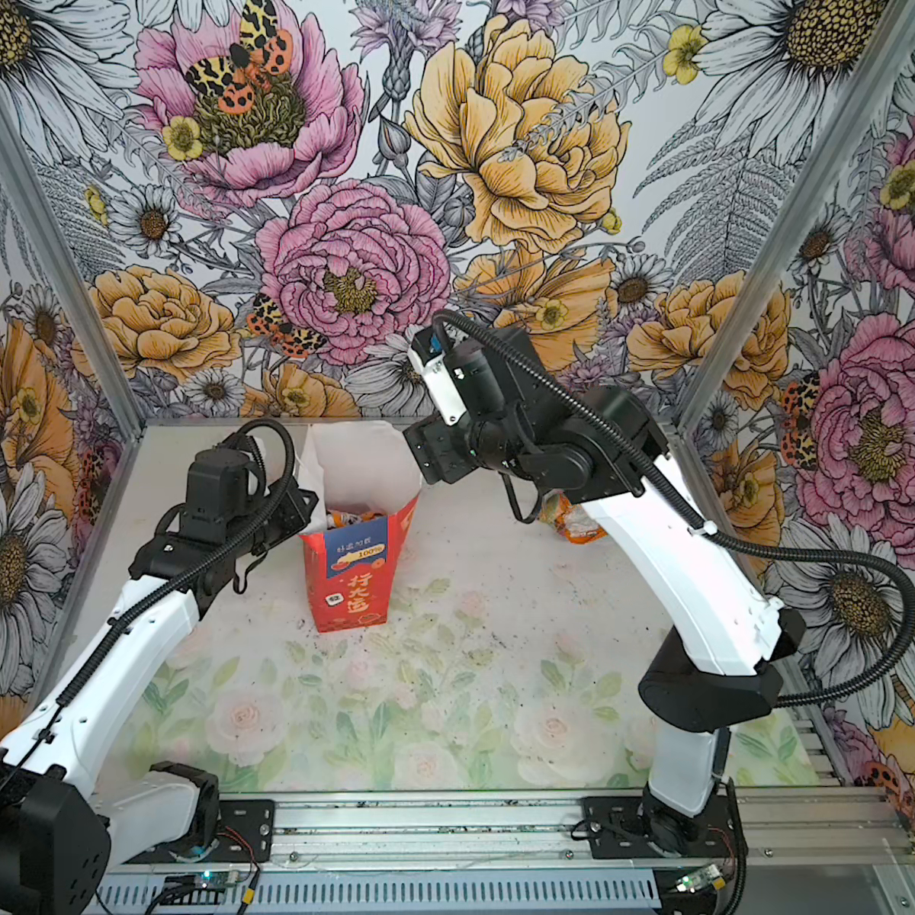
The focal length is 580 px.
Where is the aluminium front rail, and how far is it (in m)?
(524, 826), 0.770 m
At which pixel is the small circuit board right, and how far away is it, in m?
(689, 883), 0.725 m
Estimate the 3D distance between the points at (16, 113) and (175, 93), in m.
0.230
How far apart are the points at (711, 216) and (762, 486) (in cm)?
47.6
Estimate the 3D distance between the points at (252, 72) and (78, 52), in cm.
22.8
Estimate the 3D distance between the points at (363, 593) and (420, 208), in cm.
61.7
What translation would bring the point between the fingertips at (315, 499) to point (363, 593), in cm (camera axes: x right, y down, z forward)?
6.4, 14.1, 5.4
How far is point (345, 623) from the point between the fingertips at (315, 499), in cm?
22.2
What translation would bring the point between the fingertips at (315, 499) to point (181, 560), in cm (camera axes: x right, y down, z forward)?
-9.8, 4.7, -24.5
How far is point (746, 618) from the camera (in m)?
0.444
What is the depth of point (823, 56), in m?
0.778
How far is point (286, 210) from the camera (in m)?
0.934
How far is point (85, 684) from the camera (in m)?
0.452
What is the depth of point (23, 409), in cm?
90.0
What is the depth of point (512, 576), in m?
1.007
